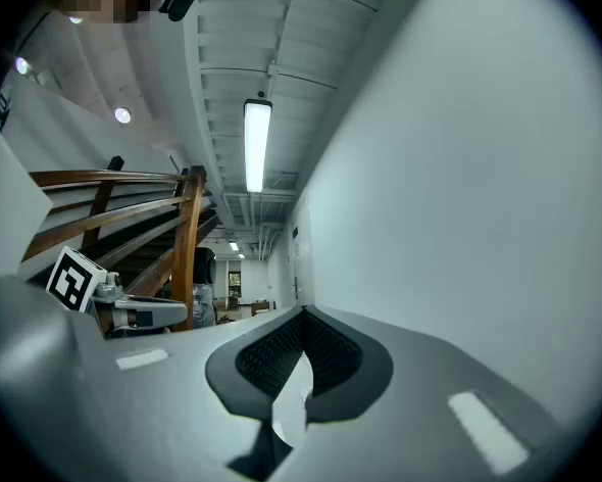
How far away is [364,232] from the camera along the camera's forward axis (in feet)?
2.531

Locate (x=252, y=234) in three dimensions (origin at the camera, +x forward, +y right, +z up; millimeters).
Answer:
(3437, -1107, 145)

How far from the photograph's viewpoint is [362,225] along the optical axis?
783mm

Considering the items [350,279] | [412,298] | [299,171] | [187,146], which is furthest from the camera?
[299,171]

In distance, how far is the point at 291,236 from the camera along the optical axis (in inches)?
95.10

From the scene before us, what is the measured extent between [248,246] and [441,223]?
382.0cm

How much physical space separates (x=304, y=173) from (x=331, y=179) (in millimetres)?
741

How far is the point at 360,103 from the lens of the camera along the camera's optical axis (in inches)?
26.29

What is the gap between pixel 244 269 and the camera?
4161mm

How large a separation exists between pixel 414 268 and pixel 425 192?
275 mm

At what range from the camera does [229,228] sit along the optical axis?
10.728 ft

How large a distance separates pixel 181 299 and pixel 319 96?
2.107 meters

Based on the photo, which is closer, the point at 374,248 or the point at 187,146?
the point at 374,248

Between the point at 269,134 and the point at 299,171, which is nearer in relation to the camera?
the point at 269,134

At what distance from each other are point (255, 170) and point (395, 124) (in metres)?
1.307

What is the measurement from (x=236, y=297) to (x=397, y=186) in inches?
171.80

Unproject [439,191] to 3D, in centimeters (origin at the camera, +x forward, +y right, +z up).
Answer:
(37.9, 44.6, 15.4)

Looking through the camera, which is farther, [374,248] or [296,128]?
[296,128]

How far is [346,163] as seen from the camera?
0.890 metres

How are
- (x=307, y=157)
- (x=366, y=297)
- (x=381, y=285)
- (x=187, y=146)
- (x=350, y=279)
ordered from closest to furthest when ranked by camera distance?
(x=381, y=285)
(x=366, y=297)
(x=350, y=279)
(x=187, y=146)
(x=307, y=157)

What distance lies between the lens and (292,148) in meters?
1.574

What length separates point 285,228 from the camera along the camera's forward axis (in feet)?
9.425

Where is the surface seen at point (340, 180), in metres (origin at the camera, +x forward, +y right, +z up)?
(0.982, 0.267, 0.412)
